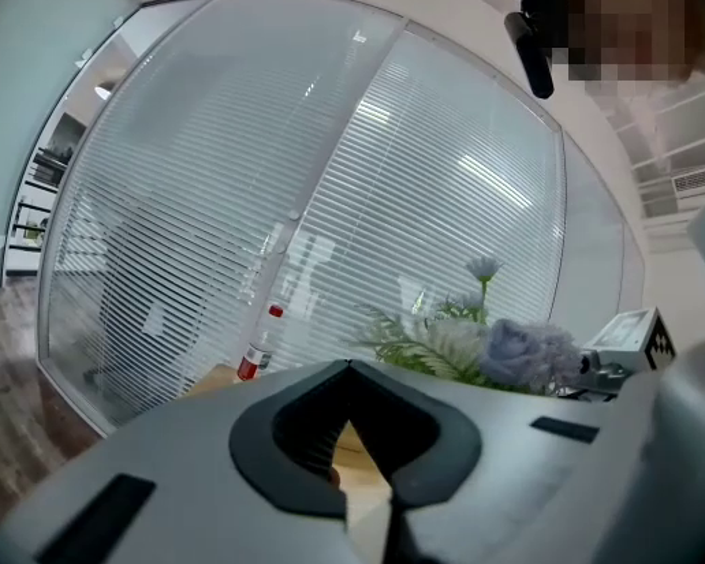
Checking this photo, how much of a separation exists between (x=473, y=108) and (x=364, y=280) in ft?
2.849

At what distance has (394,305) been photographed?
0.589 m

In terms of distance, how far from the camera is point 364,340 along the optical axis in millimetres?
582

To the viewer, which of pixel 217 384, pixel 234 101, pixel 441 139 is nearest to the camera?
pixel 217 384

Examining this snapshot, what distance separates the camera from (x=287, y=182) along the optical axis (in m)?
0.522

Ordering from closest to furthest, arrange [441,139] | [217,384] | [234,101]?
[217,384], [234,101], [441,139]

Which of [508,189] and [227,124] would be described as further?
[508,189]

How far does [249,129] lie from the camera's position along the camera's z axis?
48.9 cm

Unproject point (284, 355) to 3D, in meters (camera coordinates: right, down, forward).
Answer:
(-0.187, 0.208, 0.550)

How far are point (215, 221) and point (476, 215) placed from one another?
0.825 m

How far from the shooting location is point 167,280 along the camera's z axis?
18.77 inches

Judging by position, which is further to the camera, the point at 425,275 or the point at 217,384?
the point at 425,275

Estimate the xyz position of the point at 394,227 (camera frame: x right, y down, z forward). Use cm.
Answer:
(12.2, -15.9, 58.0)

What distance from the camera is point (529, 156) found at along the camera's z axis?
676mm

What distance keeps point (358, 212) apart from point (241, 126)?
1.520 ft

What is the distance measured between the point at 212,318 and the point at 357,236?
1.533 ft

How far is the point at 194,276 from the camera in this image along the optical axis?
49.2cm

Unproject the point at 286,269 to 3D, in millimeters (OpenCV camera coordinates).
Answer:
(-178, -32, 537)

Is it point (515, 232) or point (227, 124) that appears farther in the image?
point (515, 232)

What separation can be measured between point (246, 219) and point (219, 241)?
9.8cm

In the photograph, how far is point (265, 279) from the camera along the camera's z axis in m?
0.526

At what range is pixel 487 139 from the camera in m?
0.633

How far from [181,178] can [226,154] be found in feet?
0.519
